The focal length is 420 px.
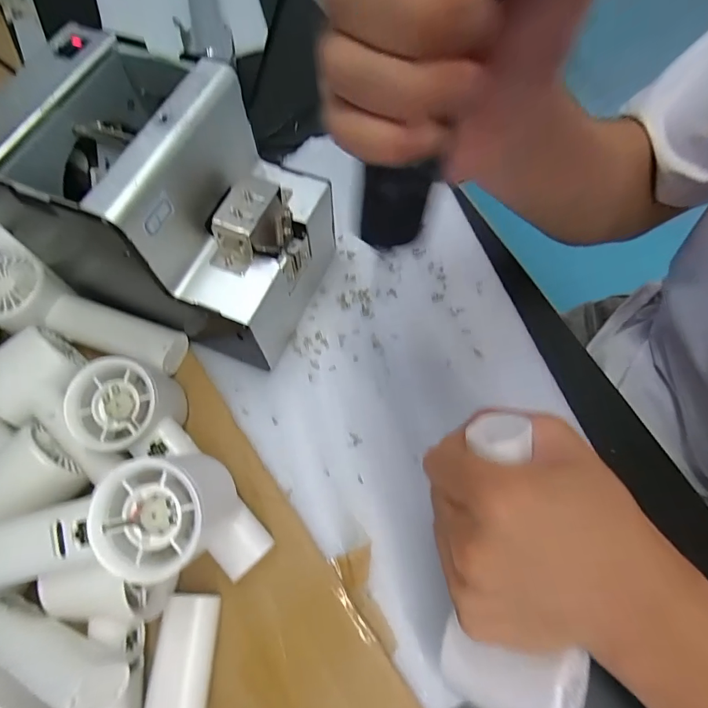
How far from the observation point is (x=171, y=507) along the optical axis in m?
0.202

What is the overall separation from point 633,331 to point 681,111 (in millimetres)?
205

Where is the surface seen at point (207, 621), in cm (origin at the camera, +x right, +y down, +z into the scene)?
(-8.7, 15.7, 23.5)

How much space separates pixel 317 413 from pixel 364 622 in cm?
13.7

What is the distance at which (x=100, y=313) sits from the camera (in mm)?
314

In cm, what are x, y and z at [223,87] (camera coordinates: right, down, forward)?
(-7.6, -15.4, 24.4)

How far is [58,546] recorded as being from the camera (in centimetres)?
20.7

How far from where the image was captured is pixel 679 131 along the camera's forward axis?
28.9cm

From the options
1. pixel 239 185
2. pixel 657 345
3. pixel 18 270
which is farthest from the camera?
pixel 657 345

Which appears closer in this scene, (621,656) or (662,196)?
(621,656)

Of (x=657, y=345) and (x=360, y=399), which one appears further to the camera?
(x=657, y=345)

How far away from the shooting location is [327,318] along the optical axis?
334mm

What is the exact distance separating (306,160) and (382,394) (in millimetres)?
244

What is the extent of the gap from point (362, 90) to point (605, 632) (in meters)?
0.224

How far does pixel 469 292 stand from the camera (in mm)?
342

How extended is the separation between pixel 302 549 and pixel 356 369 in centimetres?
13.2

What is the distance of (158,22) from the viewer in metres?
0.877

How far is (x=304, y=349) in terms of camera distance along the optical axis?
1.064 ft

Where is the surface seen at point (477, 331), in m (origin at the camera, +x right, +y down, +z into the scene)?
(0.095, -0.017, 0.329)

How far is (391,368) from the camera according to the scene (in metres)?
0.321

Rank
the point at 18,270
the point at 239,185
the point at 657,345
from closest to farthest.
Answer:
1. the point at 239,185
2. the point at 18,270
3. the point at 657,345

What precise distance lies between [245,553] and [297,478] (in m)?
0.060

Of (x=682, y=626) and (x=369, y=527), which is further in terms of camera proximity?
(x=369, y=527)
